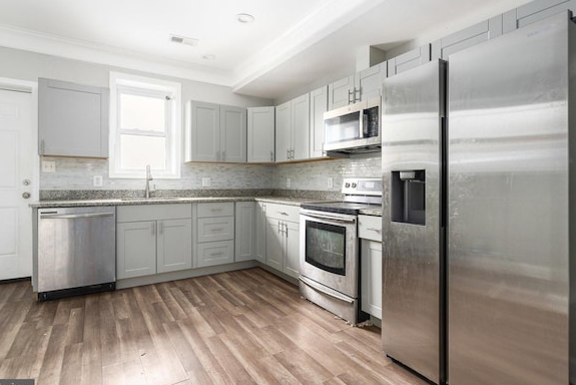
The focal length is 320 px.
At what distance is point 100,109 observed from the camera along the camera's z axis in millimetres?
3533

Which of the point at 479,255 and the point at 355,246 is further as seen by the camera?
the point at 355,246

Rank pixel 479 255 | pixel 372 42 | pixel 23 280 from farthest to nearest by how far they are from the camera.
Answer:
pixel 23 280, pixel 372 42, pixel 479 255

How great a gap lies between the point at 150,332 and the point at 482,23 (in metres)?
3.27

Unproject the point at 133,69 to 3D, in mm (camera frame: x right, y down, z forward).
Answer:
(-1985, -1580, 4029)

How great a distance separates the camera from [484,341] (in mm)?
1530

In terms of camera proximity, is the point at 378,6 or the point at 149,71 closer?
the point at 378,6

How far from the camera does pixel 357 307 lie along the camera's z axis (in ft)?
8.43

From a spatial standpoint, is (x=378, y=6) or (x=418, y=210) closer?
(x=418, y=210)

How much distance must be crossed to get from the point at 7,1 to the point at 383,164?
3593 mm

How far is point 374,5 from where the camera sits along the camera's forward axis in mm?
2427

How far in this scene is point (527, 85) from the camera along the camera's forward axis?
4.48 ft

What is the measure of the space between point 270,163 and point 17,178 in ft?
10.2

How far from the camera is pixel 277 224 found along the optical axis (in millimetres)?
3785

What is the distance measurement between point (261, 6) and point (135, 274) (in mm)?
3039

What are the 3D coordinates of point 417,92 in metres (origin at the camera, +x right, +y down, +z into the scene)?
(0.75, -0.58, 1.83)

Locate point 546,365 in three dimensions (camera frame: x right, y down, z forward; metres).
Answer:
(1.07, 0.71, 1.33)

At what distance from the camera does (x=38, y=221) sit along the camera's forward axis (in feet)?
9.87

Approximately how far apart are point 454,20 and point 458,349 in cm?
252

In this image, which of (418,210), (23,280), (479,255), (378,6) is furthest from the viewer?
(23,280)

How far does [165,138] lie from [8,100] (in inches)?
67.0

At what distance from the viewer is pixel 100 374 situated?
187cm

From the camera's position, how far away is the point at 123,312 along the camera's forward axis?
2.81m
